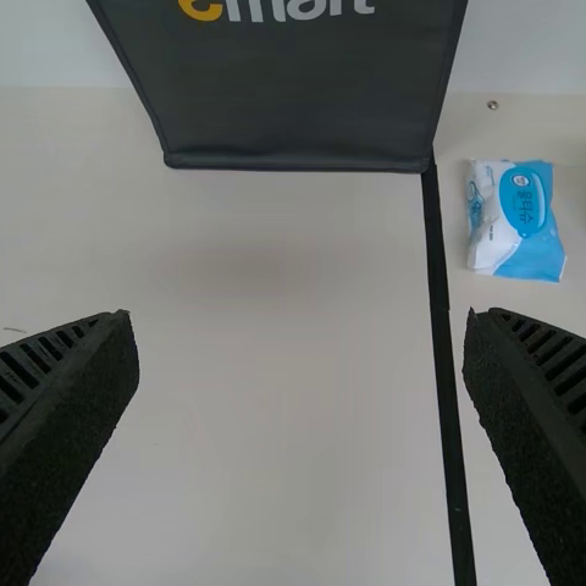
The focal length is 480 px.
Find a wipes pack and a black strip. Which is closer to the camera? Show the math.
Wipes pack: at (514, 238), depth: about 44.8 cm
Black strip: at (434, 225), depth: about 51.5 cm
Compare the depths: 44.8 < 51.5
Closer to the camera: wipes pack
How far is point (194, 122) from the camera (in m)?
0.492
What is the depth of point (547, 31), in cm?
52.7
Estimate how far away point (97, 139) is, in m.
0.558
